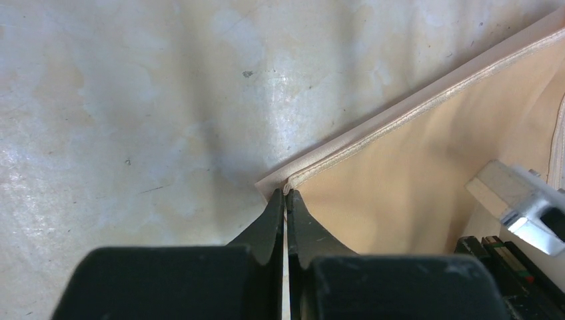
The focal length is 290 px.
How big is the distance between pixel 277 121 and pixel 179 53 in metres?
0.053

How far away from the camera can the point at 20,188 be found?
10.9 cm

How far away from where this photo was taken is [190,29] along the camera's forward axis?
0.380 feet

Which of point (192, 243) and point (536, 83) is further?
point (536, 83)

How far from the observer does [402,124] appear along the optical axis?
0.552 feet

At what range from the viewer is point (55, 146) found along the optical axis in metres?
0.110

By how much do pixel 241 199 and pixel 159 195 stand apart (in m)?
0.039

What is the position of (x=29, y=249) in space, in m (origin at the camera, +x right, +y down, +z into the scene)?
(-0.105, 0.036, 0.117)

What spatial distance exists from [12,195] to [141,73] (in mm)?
68

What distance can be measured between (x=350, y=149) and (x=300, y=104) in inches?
1.51

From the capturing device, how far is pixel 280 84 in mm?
138

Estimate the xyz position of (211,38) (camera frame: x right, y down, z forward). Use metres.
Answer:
(-0.032, -0.051, 0.120)

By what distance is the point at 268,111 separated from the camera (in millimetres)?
139

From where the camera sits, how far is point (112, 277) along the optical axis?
0.104 feet

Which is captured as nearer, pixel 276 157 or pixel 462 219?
pixel 276 157

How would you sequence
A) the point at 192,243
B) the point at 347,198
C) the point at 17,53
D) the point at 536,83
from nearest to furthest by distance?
the point at 17,53
the point at 192,243
the point at 347,198
the point at 536,83

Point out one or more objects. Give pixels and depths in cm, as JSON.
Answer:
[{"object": "napkin", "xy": [413, 173], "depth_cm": 18.8}]

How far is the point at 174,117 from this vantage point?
0.405 ft
